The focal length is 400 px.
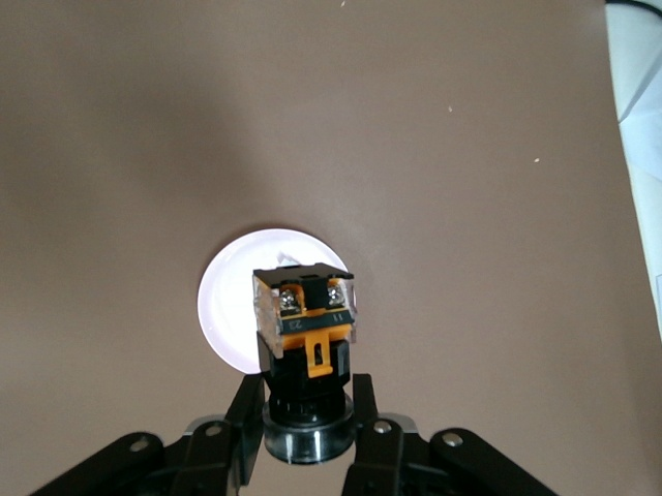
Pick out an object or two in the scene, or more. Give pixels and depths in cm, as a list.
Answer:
- pink plate (232, 311): 47.8 cm
- orange switch (303, 336): 12.2 cm

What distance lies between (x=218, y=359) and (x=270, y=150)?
25.9cm

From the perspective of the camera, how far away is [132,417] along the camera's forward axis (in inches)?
19.35

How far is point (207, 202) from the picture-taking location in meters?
0.456

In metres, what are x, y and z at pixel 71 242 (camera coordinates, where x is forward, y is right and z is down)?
(0.446, -0.294, -0.008)

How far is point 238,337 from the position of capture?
485 millimetres

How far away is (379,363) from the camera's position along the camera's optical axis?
0.516 meters

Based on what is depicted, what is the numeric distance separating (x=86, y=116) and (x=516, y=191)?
50.2cm

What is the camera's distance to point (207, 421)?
0.120 m

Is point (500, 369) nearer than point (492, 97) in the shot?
No

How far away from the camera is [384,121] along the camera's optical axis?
462mm

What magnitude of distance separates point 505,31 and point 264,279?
0.473m

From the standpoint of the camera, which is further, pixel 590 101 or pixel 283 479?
pixel 283 479

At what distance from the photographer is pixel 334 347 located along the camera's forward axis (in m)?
0.127

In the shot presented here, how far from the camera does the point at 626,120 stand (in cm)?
49.5

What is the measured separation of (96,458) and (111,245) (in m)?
0.402

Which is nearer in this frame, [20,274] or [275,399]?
[275,399]

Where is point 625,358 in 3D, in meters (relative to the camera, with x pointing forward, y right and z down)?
(0.558, 0.411, 0.153)
